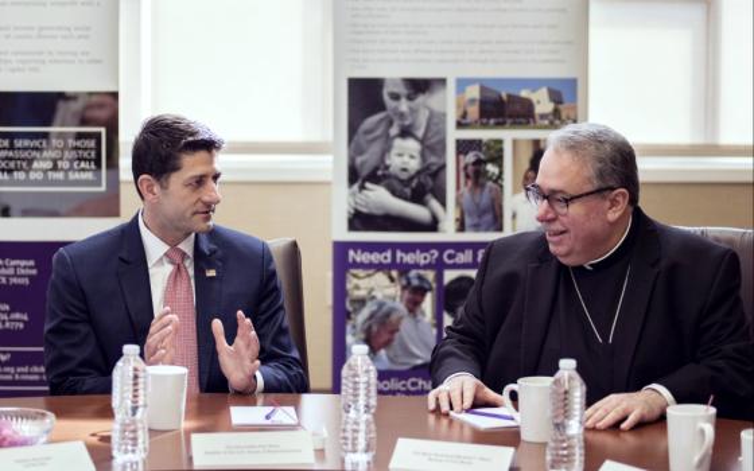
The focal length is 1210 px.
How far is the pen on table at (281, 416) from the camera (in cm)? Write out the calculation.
Edge pixels: (258, 416), (298, 416)
Physical span ≈ 8.5 cm
Span in the image = 298 − 258 = 40 px
Depth = focal length × physical span ÷ span in the image = 1210 × 8.5 ÷ 40 = 257.1 cm
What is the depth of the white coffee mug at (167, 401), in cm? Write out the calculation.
Edge pixels: (166, 364), (166, 430)
Physical span ≈ 13.2 cm
Span in the image = 430 − 364 = 66 px
Depth = focal length × physical span ÷ span in the image = 1210 × 13.2 ÷ 66 = 242.0 cm
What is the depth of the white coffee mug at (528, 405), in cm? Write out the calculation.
Edge pixels: (528, 376), (528, 442)
Physical span ≈ 12.7 cm
Span in the image = 442 − 376 = 66 px
Depth = focal length × physical span ÷ span in the image = 1210 × 12.7 ÷ 66 = 232.8 cm
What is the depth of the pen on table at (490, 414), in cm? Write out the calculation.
Edge pixels: (465, 411), (515, 419)
Physical span ≈ 10.6 cm
Span in the image = √((515 − 465)² + (419 − 411)²) = 51 px
Depth = focal length × physical span ÷ span in the image = 1210 × 10.6 ÷ 51 = 251.5 cm
